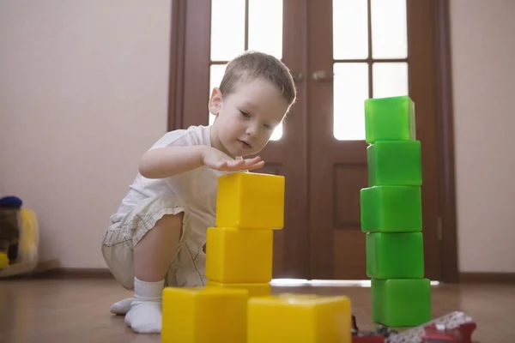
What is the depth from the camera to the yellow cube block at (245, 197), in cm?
94.1
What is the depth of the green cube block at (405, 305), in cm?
118.3
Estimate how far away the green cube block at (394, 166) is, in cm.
124.3
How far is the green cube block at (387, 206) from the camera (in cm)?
122.0
